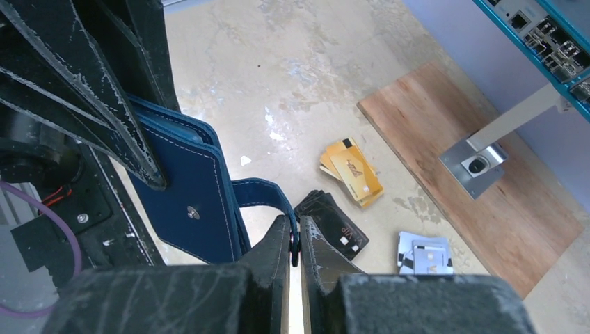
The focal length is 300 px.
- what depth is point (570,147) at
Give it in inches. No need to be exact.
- 22 in.
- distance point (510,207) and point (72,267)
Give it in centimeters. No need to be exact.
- 72 cm.
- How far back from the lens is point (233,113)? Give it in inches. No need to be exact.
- 21 in.
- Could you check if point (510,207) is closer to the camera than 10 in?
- No.
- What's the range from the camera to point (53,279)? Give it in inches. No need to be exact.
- 16 in.
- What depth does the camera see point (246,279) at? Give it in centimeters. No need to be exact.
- 3 cm.
